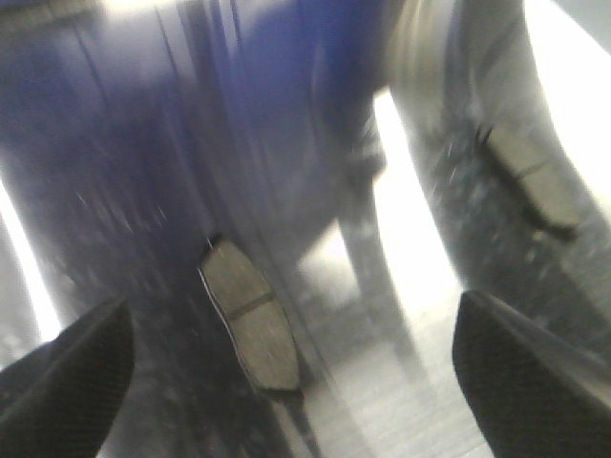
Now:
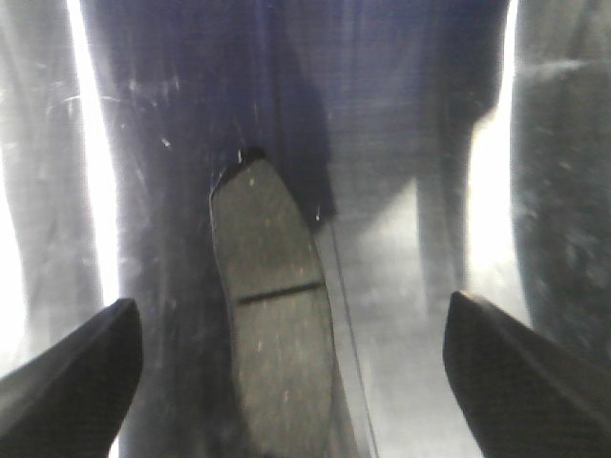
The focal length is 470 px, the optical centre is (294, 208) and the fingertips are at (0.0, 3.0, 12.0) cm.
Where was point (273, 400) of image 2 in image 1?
[264, 359]
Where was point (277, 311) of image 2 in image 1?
[254, 315]
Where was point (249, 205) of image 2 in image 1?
[224, 267]
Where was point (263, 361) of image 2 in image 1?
[253, 342]
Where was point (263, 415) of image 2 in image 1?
[261, 369]
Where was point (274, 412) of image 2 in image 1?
[267, 365]
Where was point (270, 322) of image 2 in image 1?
[251, 321]
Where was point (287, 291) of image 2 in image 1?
[257, 304]
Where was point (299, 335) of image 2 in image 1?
[269, 324]
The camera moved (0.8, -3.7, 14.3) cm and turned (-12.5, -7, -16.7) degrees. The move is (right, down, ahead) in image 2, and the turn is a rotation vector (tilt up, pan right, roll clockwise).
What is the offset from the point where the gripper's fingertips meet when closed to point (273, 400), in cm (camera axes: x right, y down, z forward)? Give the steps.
In image 1: (264, 359)
Lens distortion: small
Corrected for the turn = (264, 359) rotated by (12.5, 7, 16.7) degrees = (295, 247)
Shift in y = 247 - 400 = -153 px
Pixels from centre = 247 - 208 = 39 px
Depth = (focal length × move down - pixels from centre × move ahead) / shift = (470 × (-3.7) - 39 × 14.3) / (-153) = (-1739 - 557.7) / (-153) = -2296.7 / (-153) = 15.0 cm
Right of the camera = (x - centre x) × depth / focal length = (273 - 294) × 15.0 / 470 = -0.7 cm
Down from the camera = (y - centre y) × depth / focal length = (400 - 208) × 15.0 / 470 = 6.1 cm
From the fingertips = (right, down, depth) - fingertips = (-0.7, 6.1, 15.0) - (0.0, 3.0, 12.0) = (-0.7, 3.1, 3.0) cm
Would the fingertips close on that exact spot? no
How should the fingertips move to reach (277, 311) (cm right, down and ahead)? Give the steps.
In image 1: (254, 315)
Lens distortion: small
Corrected for the turn = (254, 315) rotated by (12.5, 7, 16.7) degrees = (298, 204)
Shift in y = 204 - 311 = -107 px
Pixels from centre = 204 - 208 = -4 px
Depth = (focal length × move down - pixels from centre × move ahead) / shift = (470 × (-3.7) - (-4) × 14.3) / (-107) = (-1739 - (-57.2)) / (-107) = -1681.8 / (-107) = 15.7 cm
Right of the camera = (x - centre x) × depth / focal length = (277 - 294) × 15.7 / 470 = -0.6 cm
Down from the camera = (y - centre y) × depth / focal length = (311 - 208) × 15.7 / 470 = 3.4 cm
From the fingertips = (right, down, depth) - fingertips = (-0.6, 3.4, 15.7) - (0.0, 3.0, 12.0) = (-0.6, 0.4, 3.7) cm
Would the fingertips close on that exact spot? no
